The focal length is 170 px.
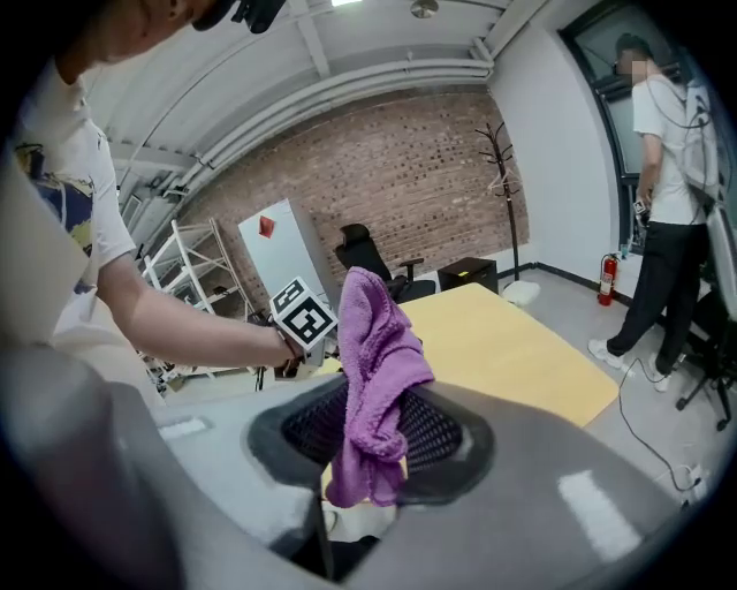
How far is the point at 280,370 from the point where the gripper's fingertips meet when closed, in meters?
0.23

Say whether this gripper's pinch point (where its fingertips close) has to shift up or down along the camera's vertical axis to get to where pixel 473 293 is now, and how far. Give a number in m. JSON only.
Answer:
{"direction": "up", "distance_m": 0.049}

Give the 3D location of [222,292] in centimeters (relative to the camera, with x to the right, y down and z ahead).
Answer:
(-188.3, -0.2, 179.5)

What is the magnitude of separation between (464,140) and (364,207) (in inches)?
56.14

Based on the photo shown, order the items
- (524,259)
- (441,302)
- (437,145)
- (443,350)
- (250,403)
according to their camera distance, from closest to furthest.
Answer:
(250,403), (443,350), (441,302), (437,145), (524,259)

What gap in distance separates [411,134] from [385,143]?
314mm

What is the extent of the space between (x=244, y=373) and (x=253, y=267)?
1.42 meters

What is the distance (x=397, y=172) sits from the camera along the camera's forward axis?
64.15 inches

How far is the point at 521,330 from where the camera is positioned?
36.0 cm

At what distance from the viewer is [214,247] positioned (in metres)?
1.85

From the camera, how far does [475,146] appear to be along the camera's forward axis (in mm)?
1468

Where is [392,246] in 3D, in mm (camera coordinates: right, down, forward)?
(226, -525, 1920)

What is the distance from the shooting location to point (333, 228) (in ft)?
6.08

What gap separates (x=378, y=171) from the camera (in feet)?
5.34

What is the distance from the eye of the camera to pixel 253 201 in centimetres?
171.2

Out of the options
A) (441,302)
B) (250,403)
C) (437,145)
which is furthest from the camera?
(437,145)

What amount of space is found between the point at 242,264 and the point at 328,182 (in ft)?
5.02

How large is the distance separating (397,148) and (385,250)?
1147 mm

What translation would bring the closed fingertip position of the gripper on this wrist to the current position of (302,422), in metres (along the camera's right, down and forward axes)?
(-0.024, 0.004, -0.043)

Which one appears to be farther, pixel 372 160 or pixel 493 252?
pixel 493 252

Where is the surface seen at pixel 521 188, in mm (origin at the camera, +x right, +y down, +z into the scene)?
(1889, -1320, 1602)

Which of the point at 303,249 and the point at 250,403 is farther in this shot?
the point at 303,249

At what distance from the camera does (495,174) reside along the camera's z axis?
5.153ft

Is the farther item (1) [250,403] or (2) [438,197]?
(2) [438,197]

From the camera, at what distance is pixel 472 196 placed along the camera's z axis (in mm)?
1688

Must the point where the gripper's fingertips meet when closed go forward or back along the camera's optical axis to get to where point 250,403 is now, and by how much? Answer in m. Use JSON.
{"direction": "back", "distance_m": 0.044}

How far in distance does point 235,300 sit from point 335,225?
6.011 feet
